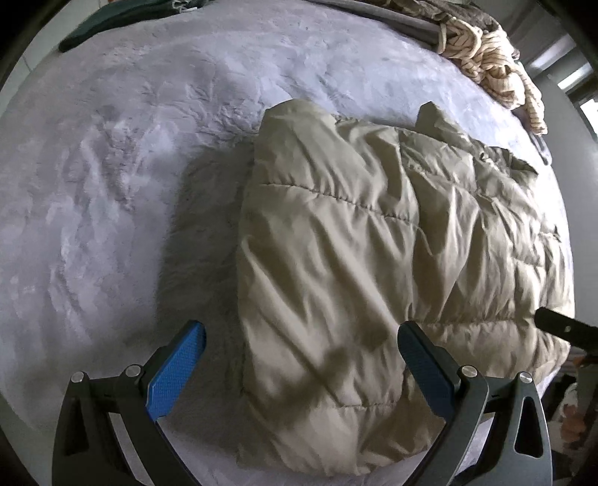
Q1. Find a lilac bed cover and give the pixel.
A1. column 112, row 187

Q2. Point to the beige puffer jacket, then give the depth in inches.
A2. column 374, row 243, 4.7 inches

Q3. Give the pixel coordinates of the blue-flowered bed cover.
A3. No blue-flowered bed cover in view, so I can't say.

